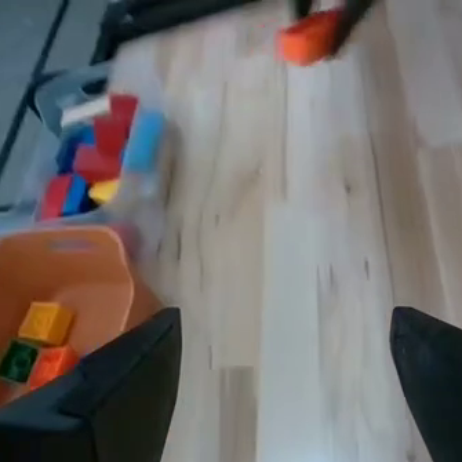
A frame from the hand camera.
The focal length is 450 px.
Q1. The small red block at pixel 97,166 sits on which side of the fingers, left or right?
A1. To grasp the small red block at pixel 97,166, the jaws have to slide left.

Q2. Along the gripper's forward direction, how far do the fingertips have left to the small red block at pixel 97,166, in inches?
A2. Ignoring sideways offset, the small red block at pixel 97,166 is ahead of the fingertips along the gripper's pointing direction by 12.9 inches.

